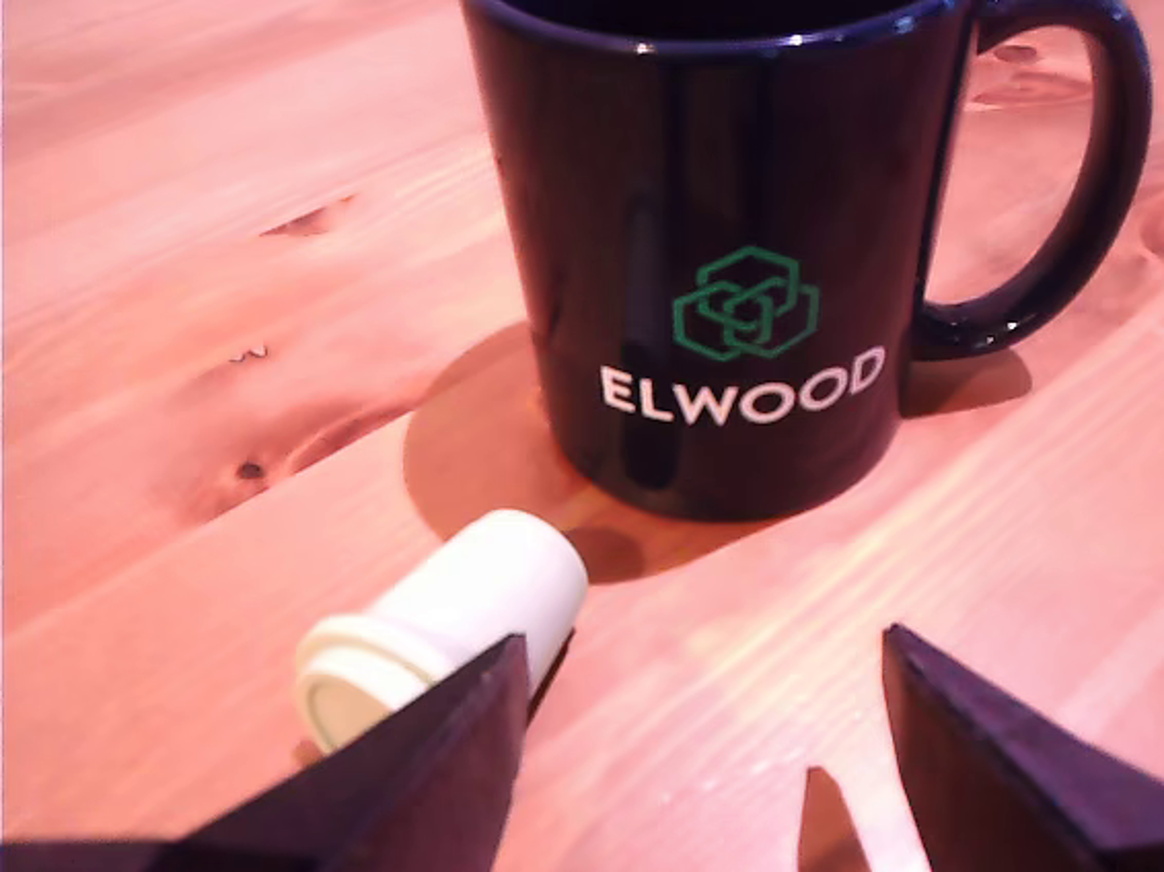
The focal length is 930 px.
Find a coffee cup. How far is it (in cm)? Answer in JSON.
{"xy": [731, 219], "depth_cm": 13.8}
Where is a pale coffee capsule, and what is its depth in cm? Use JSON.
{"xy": [445, 626], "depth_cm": 12.4}
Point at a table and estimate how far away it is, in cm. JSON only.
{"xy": [186, 262], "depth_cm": 26.2}
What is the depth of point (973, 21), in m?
0.14
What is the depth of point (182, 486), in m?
0.20
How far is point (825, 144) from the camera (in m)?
0.13
